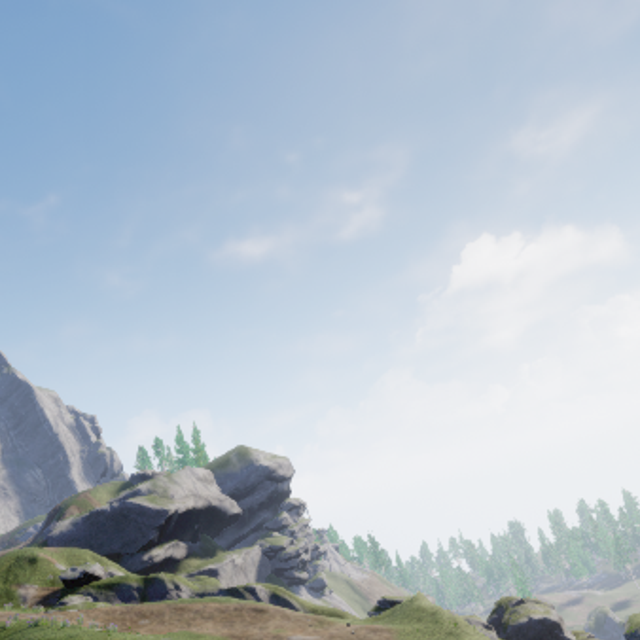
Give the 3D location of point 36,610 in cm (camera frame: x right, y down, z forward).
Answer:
(-2288, 2331, 4504)

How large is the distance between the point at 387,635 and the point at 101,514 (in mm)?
48872

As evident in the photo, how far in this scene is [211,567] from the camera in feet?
236

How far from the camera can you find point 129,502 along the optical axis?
71.0 meters

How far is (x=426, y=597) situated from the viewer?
135 feet

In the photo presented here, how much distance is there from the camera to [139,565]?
66244 mm

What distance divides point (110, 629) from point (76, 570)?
22794 mm

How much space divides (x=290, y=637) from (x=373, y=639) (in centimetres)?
488

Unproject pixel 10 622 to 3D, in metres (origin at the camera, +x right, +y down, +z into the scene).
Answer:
(-19.30, 18.71, 34.55)

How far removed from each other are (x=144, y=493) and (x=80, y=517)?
917cm

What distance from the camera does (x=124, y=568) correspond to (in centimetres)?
6314

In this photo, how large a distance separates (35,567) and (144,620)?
23126 millimetres

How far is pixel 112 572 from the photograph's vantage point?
60462 millimetres

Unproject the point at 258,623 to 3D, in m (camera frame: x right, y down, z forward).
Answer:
(-4.06, 18.69, 36.35)

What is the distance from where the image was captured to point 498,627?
5281 centimetres

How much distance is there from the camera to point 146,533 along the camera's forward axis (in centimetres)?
6888

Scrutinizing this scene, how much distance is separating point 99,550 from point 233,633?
130 ft

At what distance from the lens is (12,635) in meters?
33.0
